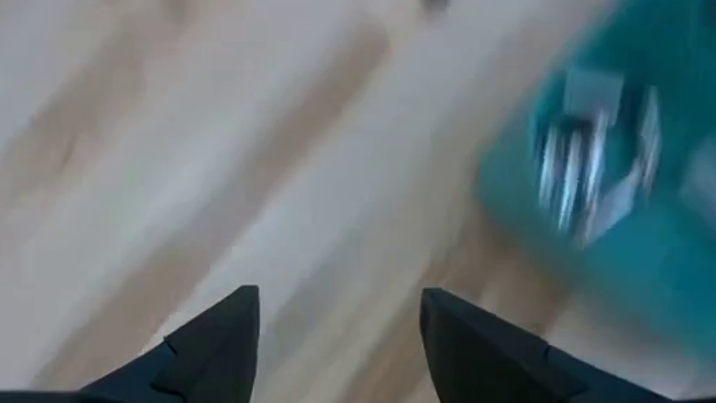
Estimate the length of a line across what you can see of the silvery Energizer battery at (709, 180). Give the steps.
Physical size: about 5.0 cm
Endpoints: (709, 139), (709, 224)
Apparent size = 224 - 139 = 85 px
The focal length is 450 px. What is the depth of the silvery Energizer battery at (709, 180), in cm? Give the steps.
Depth = focal length * physical size / apparent size = 450 * 5.0 / 85 = 26.5 cm
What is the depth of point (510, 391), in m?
0.07
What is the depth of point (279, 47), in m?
0.26
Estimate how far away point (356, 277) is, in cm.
25.3
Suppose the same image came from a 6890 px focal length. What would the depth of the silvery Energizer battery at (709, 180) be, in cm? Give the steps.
Depth = focal length * physical size / apparent size = 6890 * 5.0 / 85 = 405.3 cm
